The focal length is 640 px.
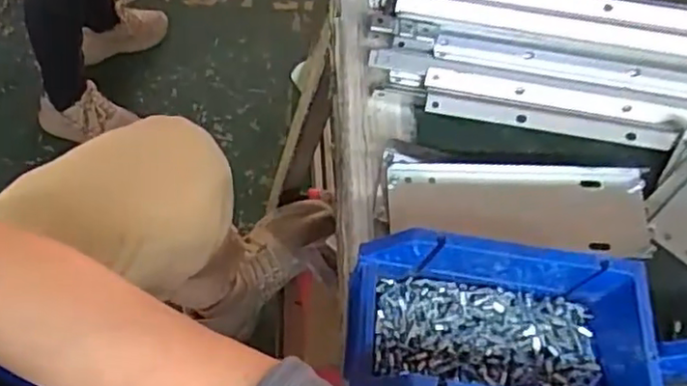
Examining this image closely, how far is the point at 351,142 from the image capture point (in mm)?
510

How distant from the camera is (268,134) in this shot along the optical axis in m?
1.413

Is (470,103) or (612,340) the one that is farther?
(470,103)

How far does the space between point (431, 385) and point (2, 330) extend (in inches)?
8.96

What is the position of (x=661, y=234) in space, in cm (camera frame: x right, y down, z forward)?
(21.9, 3.1, 52.4)

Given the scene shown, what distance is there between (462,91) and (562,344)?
20.5 centimetres

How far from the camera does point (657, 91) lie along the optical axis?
56.7 centimetres

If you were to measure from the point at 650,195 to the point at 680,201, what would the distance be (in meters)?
0.019

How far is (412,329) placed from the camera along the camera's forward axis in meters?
0.430

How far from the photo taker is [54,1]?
3.450 feet

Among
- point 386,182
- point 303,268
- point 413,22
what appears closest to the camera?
point 386,182

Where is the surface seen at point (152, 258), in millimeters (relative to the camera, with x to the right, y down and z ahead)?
(-145, 49, 464)

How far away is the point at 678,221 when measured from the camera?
1.734 feet

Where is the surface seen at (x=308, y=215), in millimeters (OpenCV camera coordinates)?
(-51, 30, 849)

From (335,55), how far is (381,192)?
133 millimetres

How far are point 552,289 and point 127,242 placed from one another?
0.285 meters

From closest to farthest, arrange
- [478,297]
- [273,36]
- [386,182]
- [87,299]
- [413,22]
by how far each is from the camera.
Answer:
1. [87,299]
2. [478,297]
3. [386,182]
4. [413,22]
5. [273,36]

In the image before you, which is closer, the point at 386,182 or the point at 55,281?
the point at 55,281

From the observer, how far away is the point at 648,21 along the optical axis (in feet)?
1.894

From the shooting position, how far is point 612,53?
56.5 centimetres

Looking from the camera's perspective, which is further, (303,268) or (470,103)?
(303,268)

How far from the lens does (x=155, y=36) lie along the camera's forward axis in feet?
4.548

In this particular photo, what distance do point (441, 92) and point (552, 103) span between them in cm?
8.5
